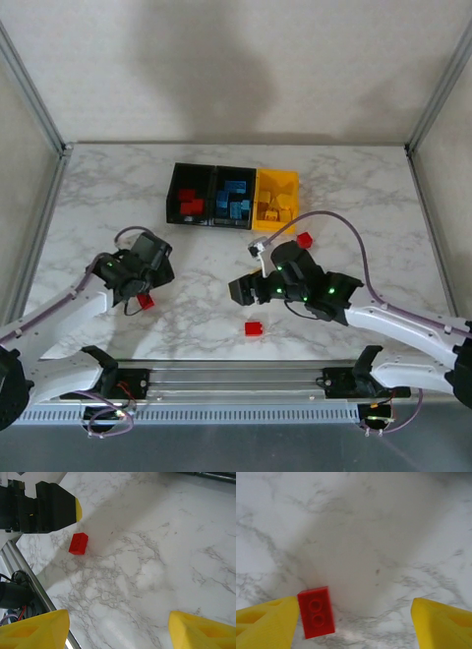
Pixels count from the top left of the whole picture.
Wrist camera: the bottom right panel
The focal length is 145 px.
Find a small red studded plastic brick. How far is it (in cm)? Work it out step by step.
Position in the image: (316, 617)
Edges: (300, 615), (332, 609)
Apparent span = sqrt((332 - 300)^2 + (615 - 609)^2) = 33 px
Actual span: about 3.3 cm
Depth = focal length * actual span / apparent span = 145 * 3.3 / 33 = 14.5 cm
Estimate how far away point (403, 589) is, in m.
0.18
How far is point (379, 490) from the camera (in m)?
0.18
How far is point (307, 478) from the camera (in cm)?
17.2
